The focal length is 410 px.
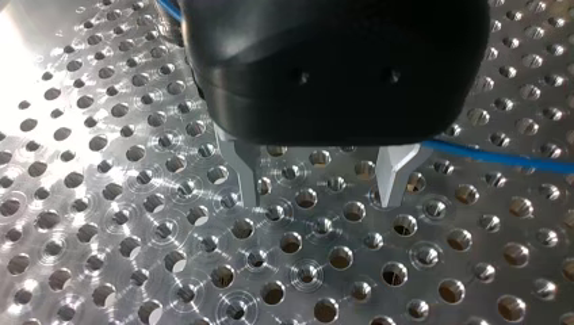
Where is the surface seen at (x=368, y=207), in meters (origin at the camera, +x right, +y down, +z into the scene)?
(0.031, 0.013, 0.164)

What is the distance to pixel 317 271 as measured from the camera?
15.3 cm

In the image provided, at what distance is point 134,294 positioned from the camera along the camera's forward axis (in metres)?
0.154

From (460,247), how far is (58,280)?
6.06 inches

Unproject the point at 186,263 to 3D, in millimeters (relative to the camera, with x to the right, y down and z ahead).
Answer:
(-41, 34, 158)

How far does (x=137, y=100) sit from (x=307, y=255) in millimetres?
115

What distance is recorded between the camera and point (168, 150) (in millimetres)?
185

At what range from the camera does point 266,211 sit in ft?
0.547

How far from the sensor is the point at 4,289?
0.159 meters

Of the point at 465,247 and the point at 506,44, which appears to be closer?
the point at 465,247

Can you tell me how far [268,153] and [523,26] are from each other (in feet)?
0.474

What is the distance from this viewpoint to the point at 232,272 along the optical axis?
157 mm

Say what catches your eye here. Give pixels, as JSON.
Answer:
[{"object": "blue cable", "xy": [500, 157]}]

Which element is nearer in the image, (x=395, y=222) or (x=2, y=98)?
(x=395, y=222)

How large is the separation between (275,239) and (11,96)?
15.8 centimetres

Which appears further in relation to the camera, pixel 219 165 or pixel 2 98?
pixel 2 98

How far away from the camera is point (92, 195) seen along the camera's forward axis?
17.6 centimetres

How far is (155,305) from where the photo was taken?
0.497ft
